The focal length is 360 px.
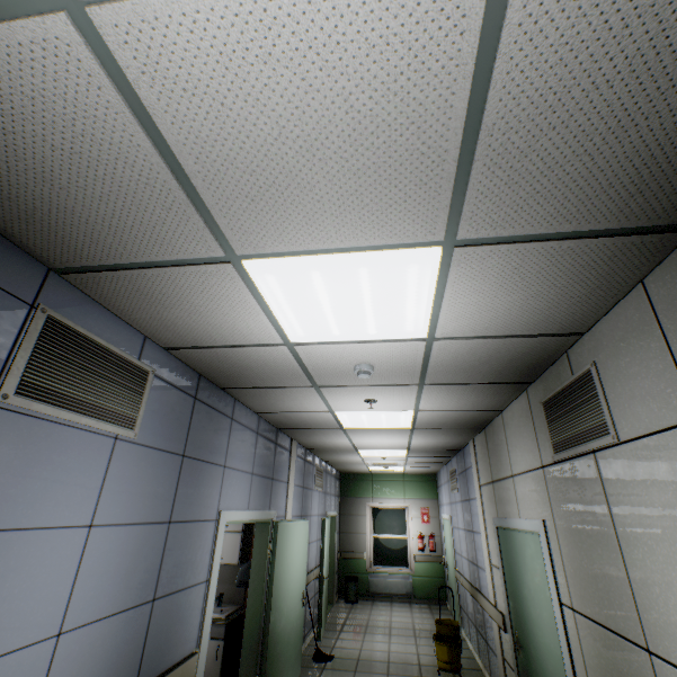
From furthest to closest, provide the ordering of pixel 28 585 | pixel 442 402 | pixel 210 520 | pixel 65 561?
pixel 442 402 > pixel 210 520 > pixel 65 561 > pixel 28 585

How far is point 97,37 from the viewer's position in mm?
915

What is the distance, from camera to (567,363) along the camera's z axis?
2.64 meters

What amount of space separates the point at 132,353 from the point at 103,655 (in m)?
1.77

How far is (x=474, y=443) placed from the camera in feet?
18.9

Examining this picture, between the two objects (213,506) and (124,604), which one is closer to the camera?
(124,604)

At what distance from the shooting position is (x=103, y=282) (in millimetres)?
1937

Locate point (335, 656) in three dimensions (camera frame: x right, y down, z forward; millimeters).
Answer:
(-56, 5386, 6255)

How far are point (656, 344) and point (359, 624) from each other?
8.87 m

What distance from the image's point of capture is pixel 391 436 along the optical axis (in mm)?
5777

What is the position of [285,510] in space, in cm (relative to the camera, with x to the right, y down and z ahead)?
(-83, 270, 574)

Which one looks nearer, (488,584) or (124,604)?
(124,604)

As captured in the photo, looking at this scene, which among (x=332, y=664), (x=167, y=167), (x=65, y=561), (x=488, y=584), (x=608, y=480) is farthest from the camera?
(x=332, y=664)

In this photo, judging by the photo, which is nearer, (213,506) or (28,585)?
(28,585)

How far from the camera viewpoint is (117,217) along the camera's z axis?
1.49 metres

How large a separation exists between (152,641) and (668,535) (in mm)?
3224

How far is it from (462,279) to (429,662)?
713 centimetres

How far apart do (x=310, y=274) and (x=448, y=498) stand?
8594mm

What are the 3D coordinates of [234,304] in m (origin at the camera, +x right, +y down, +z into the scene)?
(-0.61, -0.20, 2.12)

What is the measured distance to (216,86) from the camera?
1004mm

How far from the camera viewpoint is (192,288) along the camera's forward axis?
6.48ft

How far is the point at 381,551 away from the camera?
10.7 m

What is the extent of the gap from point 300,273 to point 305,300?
10.3 inches
